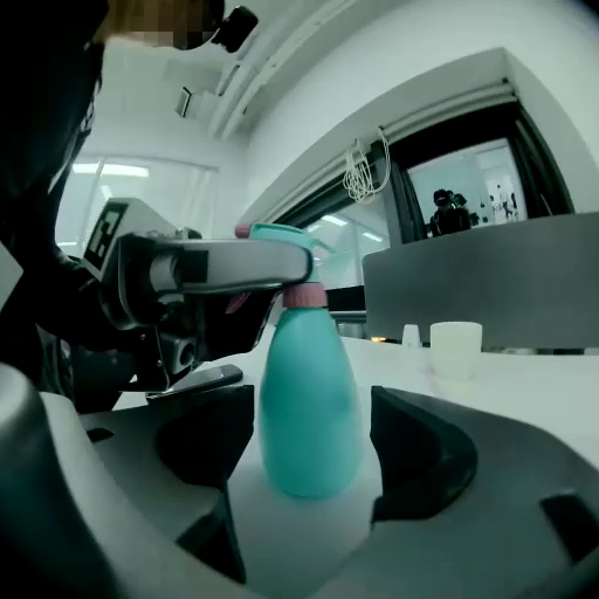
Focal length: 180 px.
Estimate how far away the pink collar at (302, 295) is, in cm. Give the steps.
Actual size: about 2.6 cm
Edges: (284, 295), (326, 295)
Apparent size = 326 - 284 = 42 px
Depth = focal length * actual size / apparent size = 180 * 2.6 / 42 = 11.1 cm
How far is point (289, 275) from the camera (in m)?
0.098
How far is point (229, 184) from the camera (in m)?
1.539
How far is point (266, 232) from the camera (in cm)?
11.2
